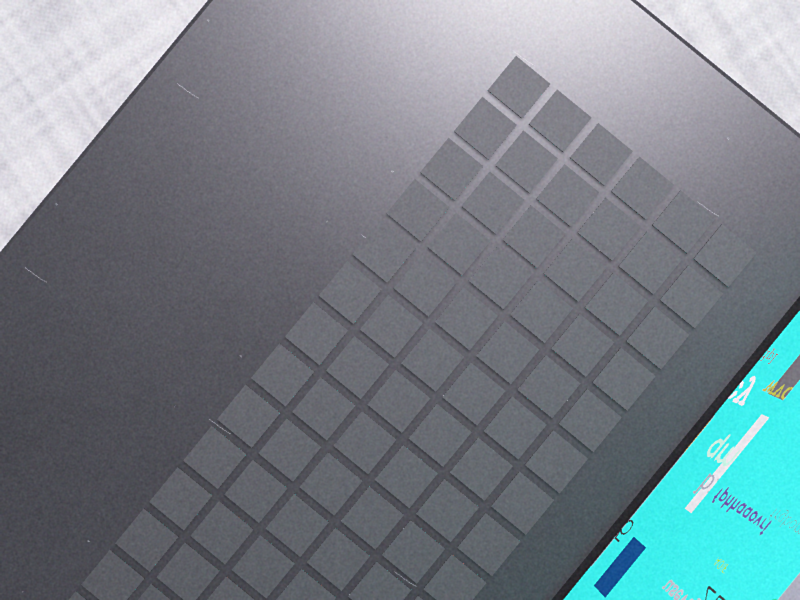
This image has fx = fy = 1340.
So is the spot at pixel (418, 249) further from the camera than 78 cm, would you say? No.
Measure the straight-line distance from the spot at pixel (703, 105) to the spot at pixel (557, 323). Measure in cm. 9.4
Can you measure the spot at pixel (178, 319) to the spot at pixel (733, 269) in cm? 19.9
distance camera the spot at pixel (766, 6)
Measure in cm. 49.1
Need depth of the spot at pixel (733, 269) from the camera. Measure in cm. 47.7
Please estimate how far the spot at pixel (98, 410) lies from the spot at pixel (418, 249). Measure in cm. 12.8
